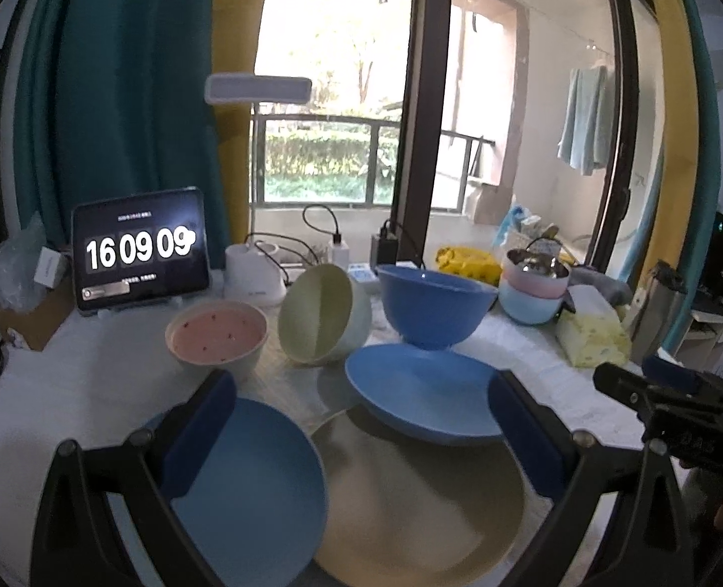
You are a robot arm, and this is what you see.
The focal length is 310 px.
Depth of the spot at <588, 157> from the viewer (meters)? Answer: Depth: 1.271 meters.
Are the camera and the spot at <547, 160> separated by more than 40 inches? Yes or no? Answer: Yes
